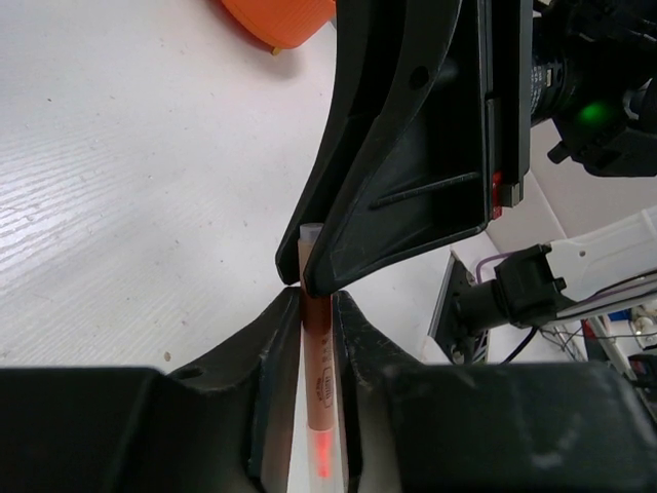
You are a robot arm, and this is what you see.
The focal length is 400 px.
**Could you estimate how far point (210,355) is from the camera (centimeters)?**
8.6

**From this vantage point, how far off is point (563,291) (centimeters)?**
45.2

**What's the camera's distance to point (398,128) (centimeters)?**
13.5

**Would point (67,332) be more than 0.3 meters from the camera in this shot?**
no

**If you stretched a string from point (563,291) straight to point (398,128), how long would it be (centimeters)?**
40.7

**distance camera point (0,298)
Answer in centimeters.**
19.4

